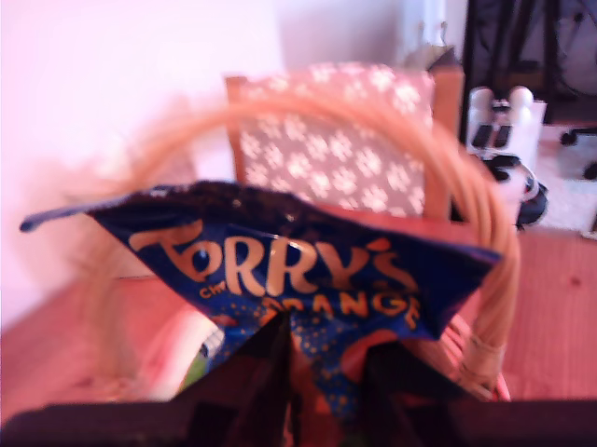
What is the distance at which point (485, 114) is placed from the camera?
57.98 inches

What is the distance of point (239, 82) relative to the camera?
2.047 feet

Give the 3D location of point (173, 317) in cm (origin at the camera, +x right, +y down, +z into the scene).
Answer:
(-13.9, 9.4, 44.9)

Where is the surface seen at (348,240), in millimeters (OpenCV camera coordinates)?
(10, 3, 99)

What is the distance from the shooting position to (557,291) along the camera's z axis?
0.40m

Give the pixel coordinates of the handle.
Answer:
(486, 232)

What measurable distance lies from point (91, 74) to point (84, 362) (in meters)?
0.32

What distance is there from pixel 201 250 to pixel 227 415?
4.8cm

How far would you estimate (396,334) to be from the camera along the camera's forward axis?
0.324ft

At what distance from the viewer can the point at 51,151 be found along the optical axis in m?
0.47

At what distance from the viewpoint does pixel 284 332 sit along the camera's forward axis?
0.344 feet

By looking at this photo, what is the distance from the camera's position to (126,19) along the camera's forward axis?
20.57 inches

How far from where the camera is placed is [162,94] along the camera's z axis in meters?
0.59

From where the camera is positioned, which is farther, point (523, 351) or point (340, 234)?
point (523, 351)

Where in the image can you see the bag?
[280,266]

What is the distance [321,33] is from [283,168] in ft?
1.57

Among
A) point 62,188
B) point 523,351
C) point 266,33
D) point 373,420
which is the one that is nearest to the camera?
point 373,420

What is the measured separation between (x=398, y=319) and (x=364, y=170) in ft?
1.57

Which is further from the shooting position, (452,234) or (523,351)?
(452,234)
